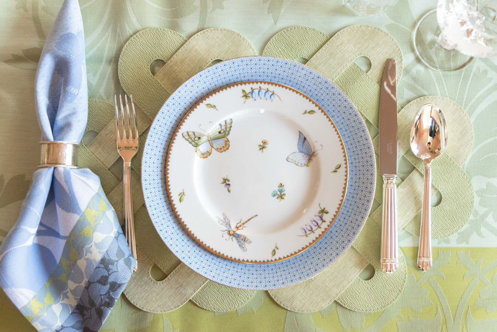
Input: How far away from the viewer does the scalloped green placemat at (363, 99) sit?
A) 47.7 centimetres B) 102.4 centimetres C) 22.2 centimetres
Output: A
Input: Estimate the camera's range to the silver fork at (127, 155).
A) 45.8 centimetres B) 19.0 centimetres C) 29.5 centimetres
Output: A
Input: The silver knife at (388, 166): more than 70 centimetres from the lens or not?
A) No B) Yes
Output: A
